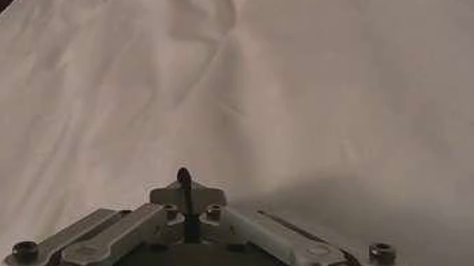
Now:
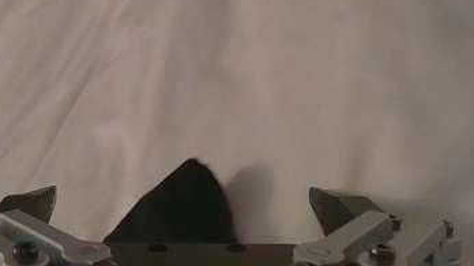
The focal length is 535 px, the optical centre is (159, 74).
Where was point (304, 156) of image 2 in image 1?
out of view
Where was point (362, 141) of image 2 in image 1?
out of view
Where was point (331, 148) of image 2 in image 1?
out of view
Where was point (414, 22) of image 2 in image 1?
out of view
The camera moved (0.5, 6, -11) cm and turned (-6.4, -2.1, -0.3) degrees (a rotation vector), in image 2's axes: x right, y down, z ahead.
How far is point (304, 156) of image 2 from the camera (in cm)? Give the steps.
In image 1: out of view, so can't triangulate
Estimated depth ≈ 24.1 cm
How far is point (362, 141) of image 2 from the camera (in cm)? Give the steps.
In image 1: out of view, so can't triangulate
Estimated depth ≈ 22.1 cm
